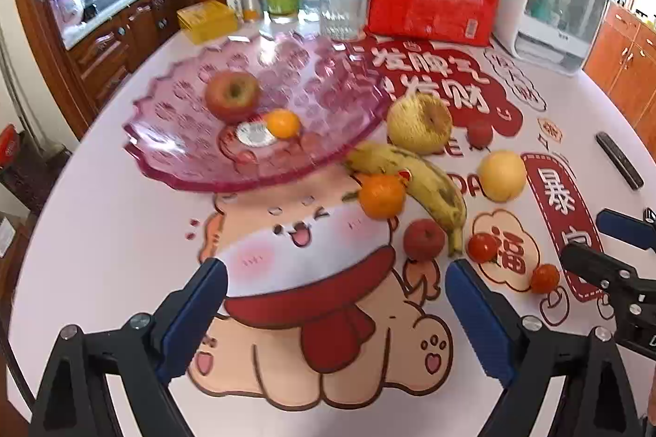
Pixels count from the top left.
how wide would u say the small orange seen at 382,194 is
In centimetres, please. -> 4
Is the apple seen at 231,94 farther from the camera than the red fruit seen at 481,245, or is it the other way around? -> apple
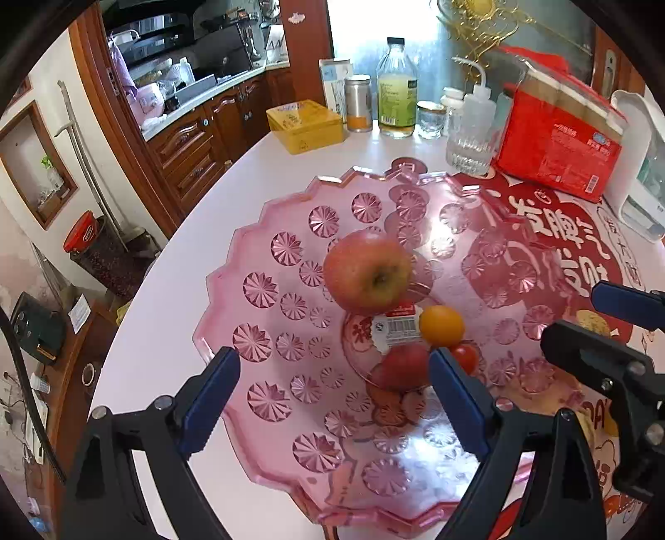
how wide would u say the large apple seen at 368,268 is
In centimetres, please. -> 6
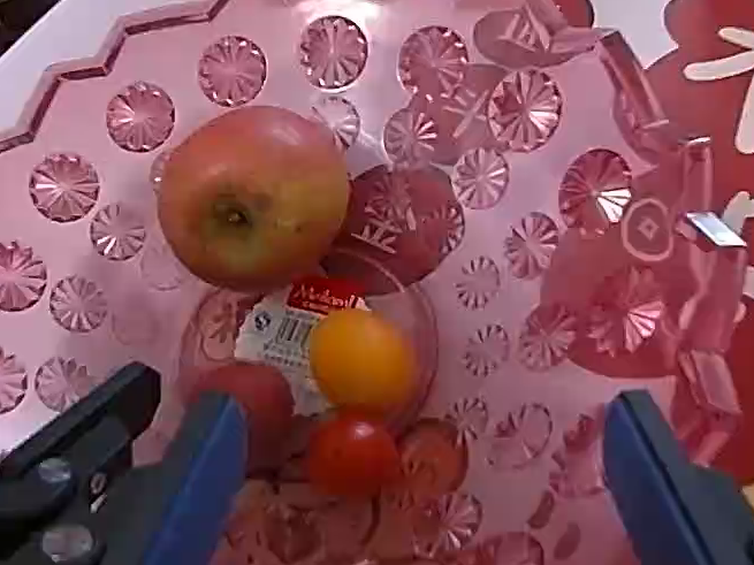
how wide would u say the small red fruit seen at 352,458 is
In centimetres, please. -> 3
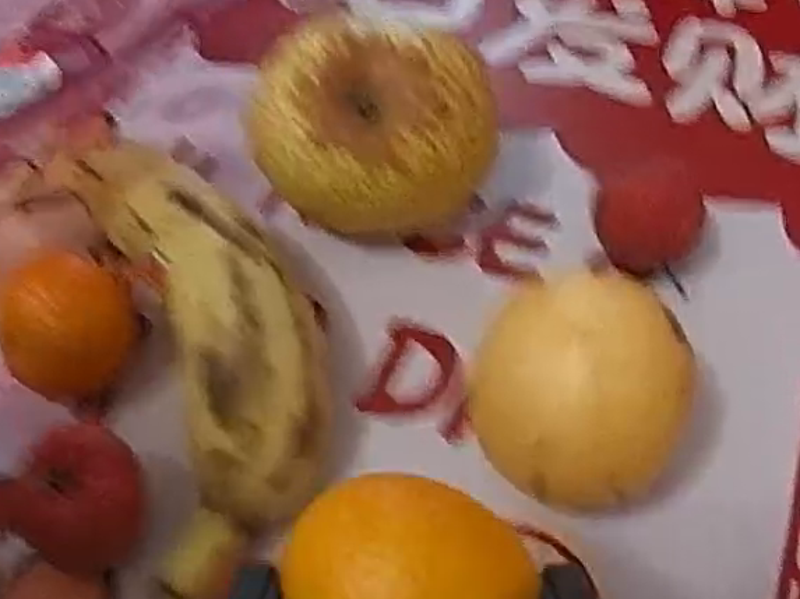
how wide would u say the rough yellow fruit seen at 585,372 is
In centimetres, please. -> 5
